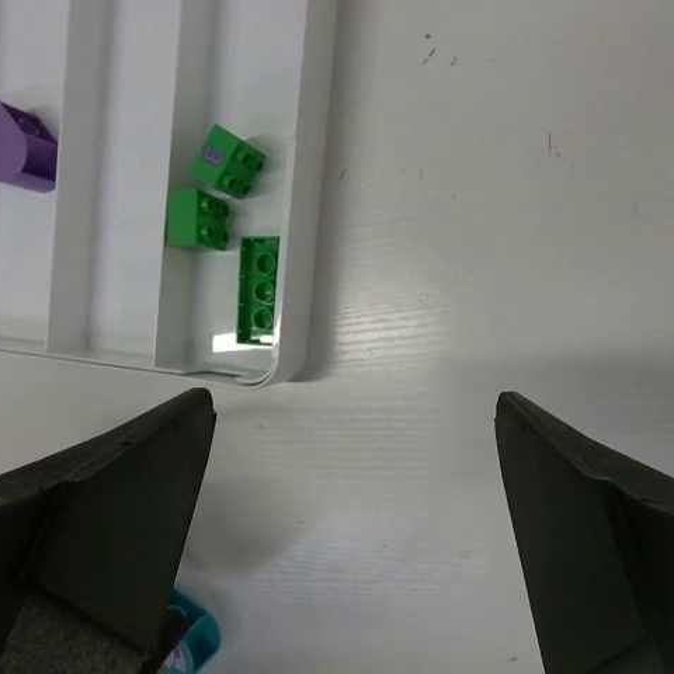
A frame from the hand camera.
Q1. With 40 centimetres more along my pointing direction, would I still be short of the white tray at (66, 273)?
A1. No.

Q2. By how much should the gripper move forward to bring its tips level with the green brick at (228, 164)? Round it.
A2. Roughly 19 centimetres.

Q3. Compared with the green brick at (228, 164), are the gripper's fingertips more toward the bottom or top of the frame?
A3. The gripper's fingertips are closer to the bottom edge than the green brick at (228, 164).

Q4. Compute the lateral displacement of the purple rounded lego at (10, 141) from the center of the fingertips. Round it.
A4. Just about 23 centimetres left.

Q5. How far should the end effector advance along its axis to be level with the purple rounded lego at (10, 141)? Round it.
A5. 23 centimetres from the fingertips.

